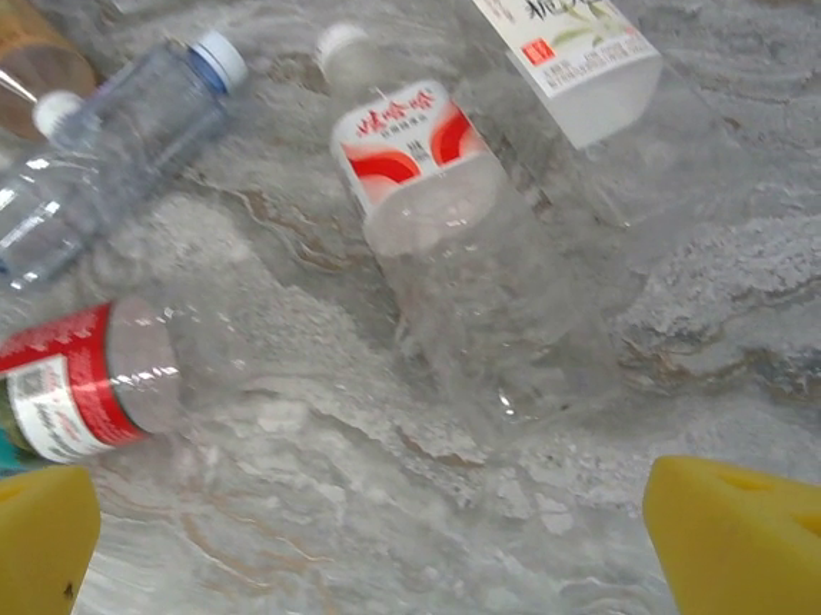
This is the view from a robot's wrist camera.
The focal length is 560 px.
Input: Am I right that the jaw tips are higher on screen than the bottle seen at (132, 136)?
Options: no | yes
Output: no
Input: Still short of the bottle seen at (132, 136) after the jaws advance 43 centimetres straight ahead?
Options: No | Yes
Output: No
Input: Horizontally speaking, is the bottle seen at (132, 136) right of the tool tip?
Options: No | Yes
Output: No
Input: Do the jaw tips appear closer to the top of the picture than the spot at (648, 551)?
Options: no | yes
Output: yes
